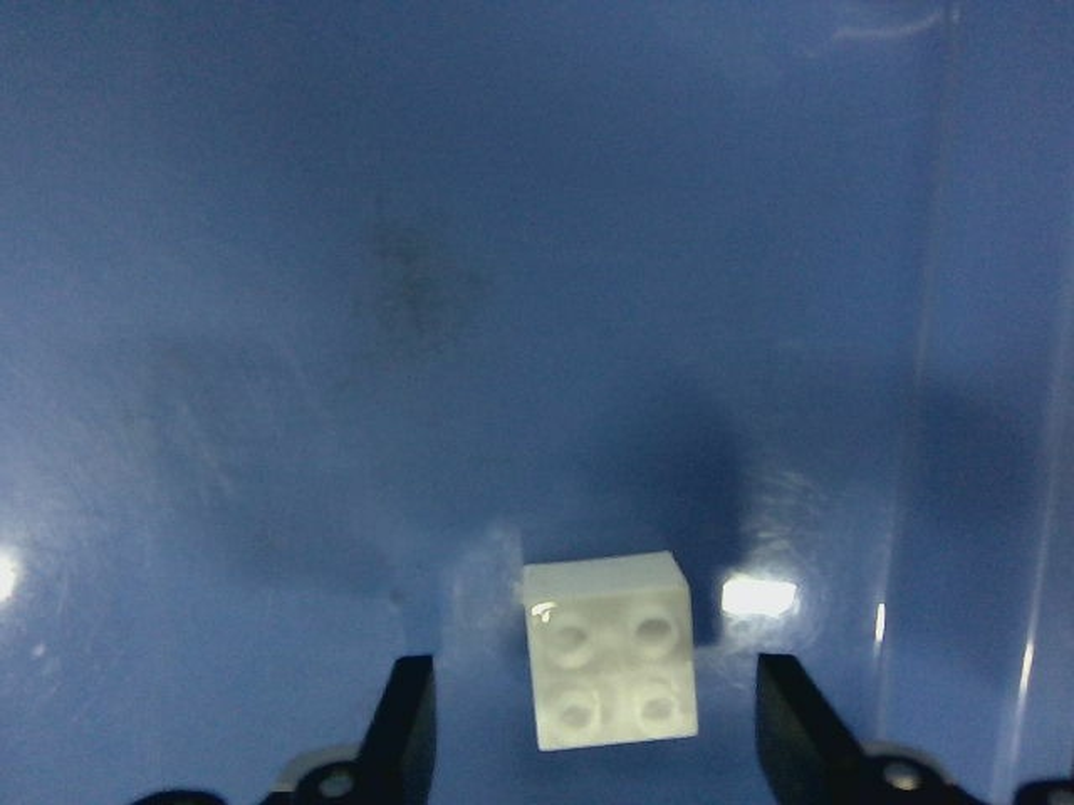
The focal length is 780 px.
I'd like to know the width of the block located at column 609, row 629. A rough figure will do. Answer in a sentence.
A gripper closing on the block located at column 609, row 629 needs an opening of about 3 centimetres.
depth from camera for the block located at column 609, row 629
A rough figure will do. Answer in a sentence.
The camera is separated from the block located at column 609, row 629 by 15 centimetres.
